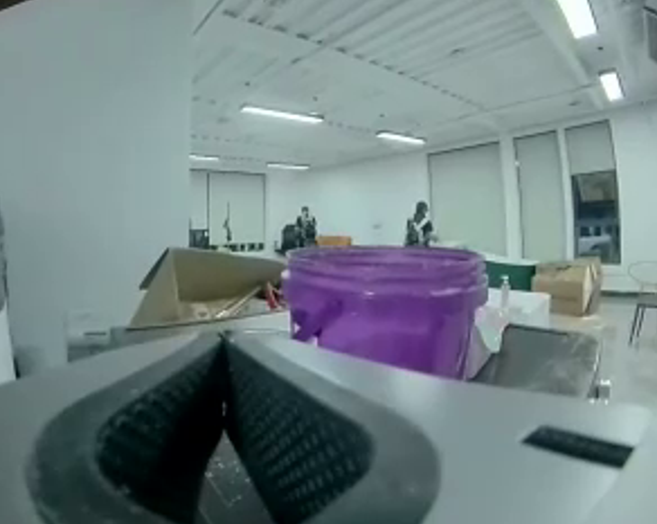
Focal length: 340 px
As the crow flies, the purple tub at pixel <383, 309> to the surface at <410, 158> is 5.8 metres.
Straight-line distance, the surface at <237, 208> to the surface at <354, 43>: 3.1 metres.
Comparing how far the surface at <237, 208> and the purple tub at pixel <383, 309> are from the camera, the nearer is the purple tub at pixel <383, 309>.
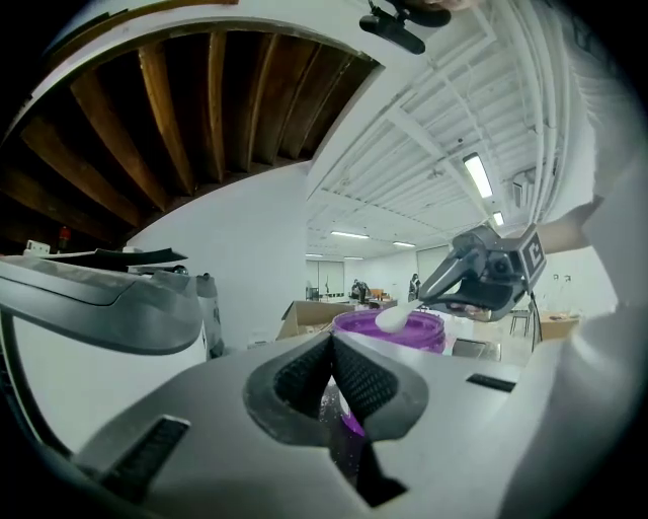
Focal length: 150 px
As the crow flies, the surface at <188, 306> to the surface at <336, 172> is 2.3 metres.
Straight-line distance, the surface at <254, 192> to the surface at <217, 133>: 0.7 metres.
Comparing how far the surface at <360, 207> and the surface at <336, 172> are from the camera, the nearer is the surface at <336, 172>.
